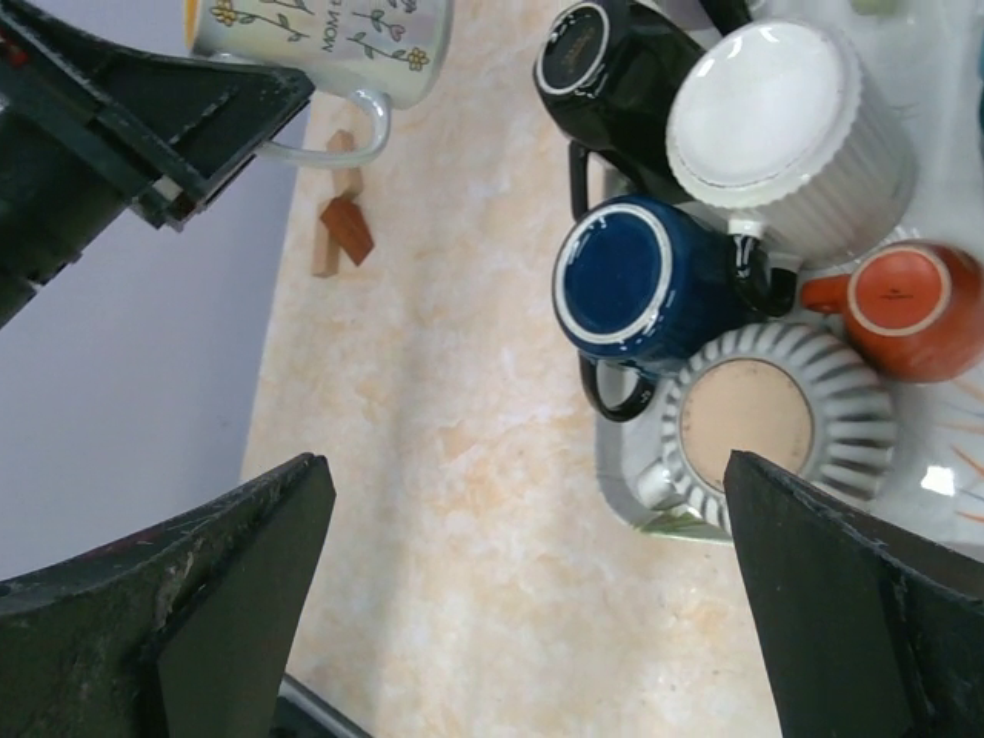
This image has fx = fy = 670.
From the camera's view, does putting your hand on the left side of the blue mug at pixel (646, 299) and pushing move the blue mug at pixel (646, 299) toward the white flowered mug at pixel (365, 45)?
no
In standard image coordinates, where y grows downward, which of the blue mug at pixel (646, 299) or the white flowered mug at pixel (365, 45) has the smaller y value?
the white flowered mug
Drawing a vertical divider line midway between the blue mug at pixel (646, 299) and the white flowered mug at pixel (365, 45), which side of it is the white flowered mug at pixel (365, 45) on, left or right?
left
